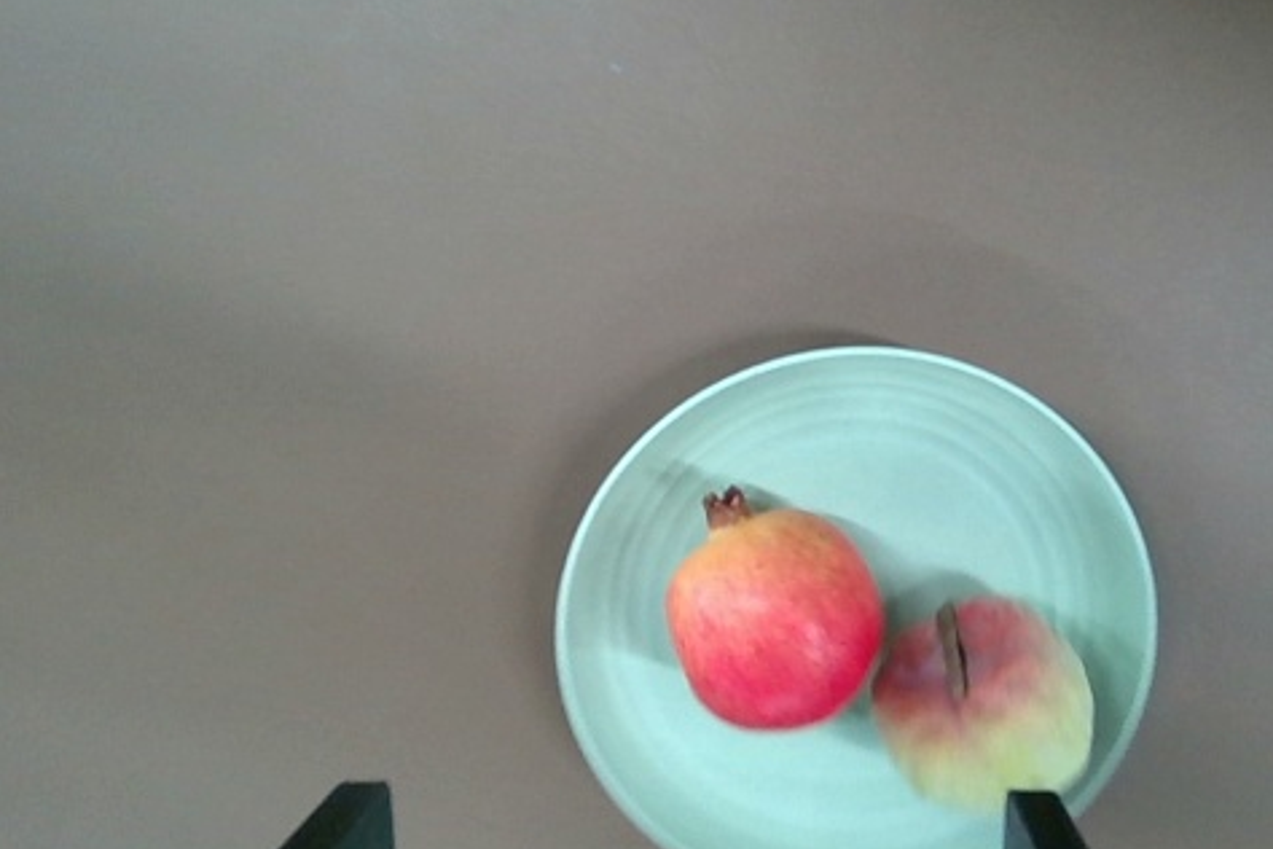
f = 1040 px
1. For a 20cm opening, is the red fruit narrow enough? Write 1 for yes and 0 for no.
1
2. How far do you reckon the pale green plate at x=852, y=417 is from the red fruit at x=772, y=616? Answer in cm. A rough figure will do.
9cm
